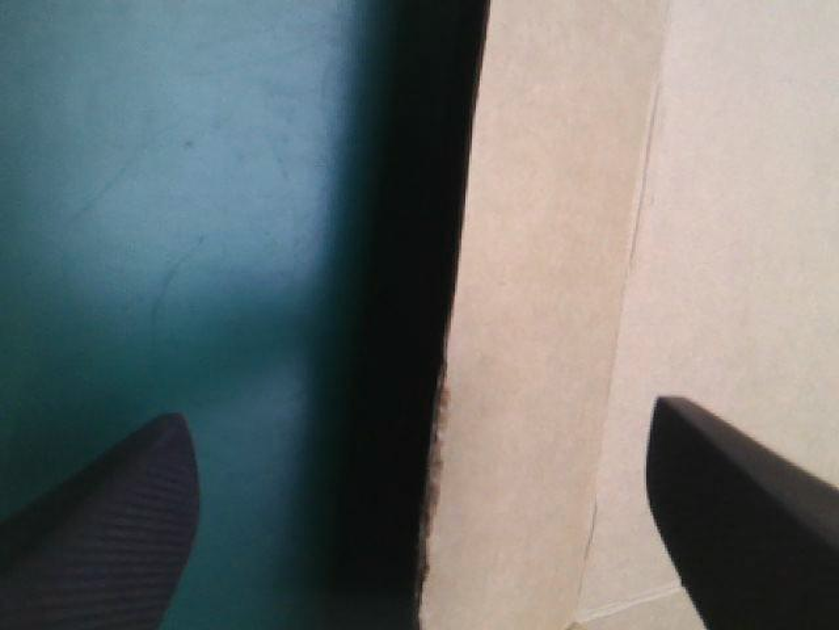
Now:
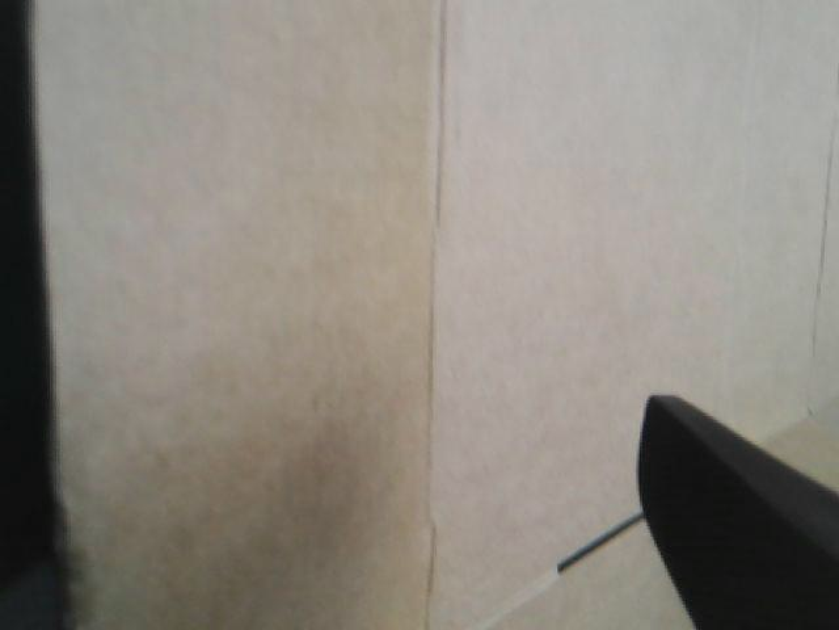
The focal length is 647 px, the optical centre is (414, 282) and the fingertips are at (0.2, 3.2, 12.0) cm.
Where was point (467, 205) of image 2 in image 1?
[648, 257]
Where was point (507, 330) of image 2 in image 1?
[669, 360]
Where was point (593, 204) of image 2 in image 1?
[741, 275]
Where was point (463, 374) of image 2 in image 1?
[632, 388]
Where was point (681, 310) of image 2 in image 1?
[807, 383]
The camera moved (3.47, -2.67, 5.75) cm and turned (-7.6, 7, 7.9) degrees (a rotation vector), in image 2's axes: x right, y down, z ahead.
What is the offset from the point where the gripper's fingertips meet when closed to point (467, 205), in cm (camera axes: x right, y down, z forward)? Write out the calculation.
Match in image 1: (648, 257)
Lens distortion: small
With the camera's turn undone = (648, 257) rotated by (7.6, -7, -7.9) degrees = (554, 146)
Disparity in x = 554 - 467 = 87 px
Pixels from centre = 554 - 414 = 140 px
Depth = (focal length × move right - pixels from centre × move ahead) / disparity = (647 × 3.47 - 140 × 5.75) / 87 = (2245.09 - 805) / 87 = 1440.09 / 87 = 16.6 cm
Right of the camera = (x - centre x) × depth / focal length = (467 - 414) × 16.6 / 647 = 1.4 cm
Down from the camera = (y - centre y) × depth / focal length = (205 - 282) × 16.6 / 647 = -2.0 cm
Offset = (right, down, depth) - fingertips = (1.4, -2.0, 16.6) - (0.2, 3.2, 12.0) = (1.2, -5.2, 4.6) cm
Between the fingers? no
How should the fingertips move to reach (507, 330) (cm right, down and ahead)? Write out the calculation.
Match in image 1: (669, 360)
Lens distortion: small
With the camera's turn undone = (669, 360) rotated by (7.6, -7, -7.9) degrees = (583, 244)
Disparity in y = 244 - 330 = -86 px
Pixels from centre = 244 - 282 = -38 px
Depth = (focal length × move down - pixels from centre × move ahead) / disparity = (647 × (-2.67) - (-38) × 5.75) / (-86) = (-1727.49 - (-218.5)) / (-86) = -1508.99 / (-86) = 17.5 cm
Right of the camera = (x - centre x) × depth / focal length = (507 - 414) × 17.5 / 647 = 2.5 cm
Down from the camera = (y - centre y) × depth / focal length = (330 - 282) × 17.5 / 647 = 1.3 cm
Offset = (right, down, depth) - fingertips = (2.5, 1.3, 17.5) - (0.2, 3.2, 12.0) = (2.3, -1.9, 5.5) cm
Between the fingers? no
